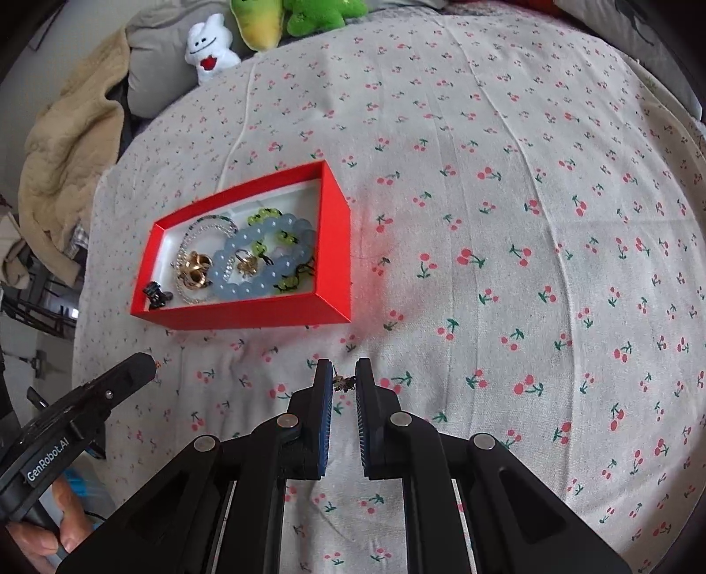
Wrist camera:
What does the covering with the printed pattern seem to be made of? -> Fabric
Judging from the image, how far is the spot at pixel (271,394) from the red box seen at (247,313)? -> 6.2 cm
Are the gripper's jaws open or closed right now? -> Nearly closed, pinching a small item
distance from camera to the red box seen at (247,313)? -> 15.6 cm
Report the point-to-point distance between the spot at pixel (141,190) and the spot at pixel (540,336). -> 58.6 cm
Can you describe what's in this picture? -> A black gripper holds a small item over a white cherry-patterned cloth, near an open red box of jewelry, with plush toys in the background.
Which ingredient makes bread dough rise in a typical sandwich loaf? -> Yeast
I'd like the distance from the camera to the spot at pixel (490,421). -> 12.4 cm
